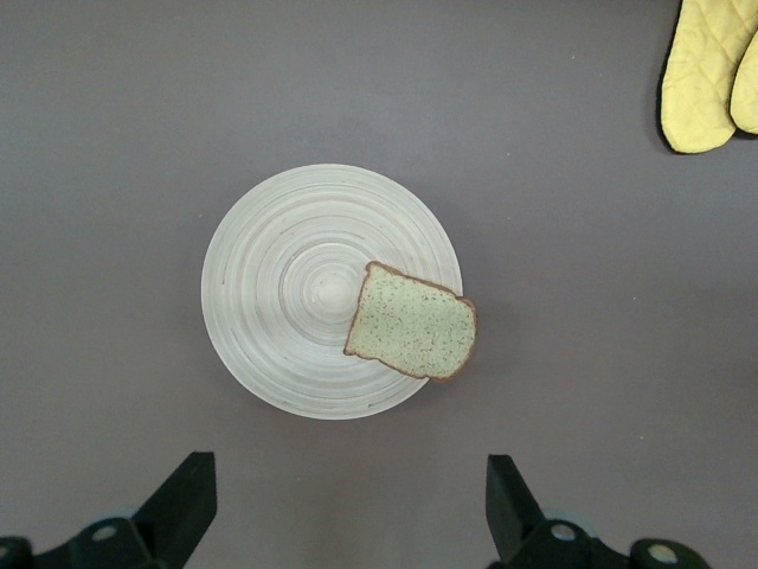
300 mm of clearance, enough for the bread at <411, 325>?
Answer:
Yes.
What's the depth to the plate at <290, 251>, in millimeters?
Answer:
544 mm.
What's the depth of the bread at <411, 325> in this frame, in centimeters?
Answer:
52.7 cm.
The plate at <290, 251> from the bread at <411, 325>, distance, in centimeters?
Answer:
16.6 cm.
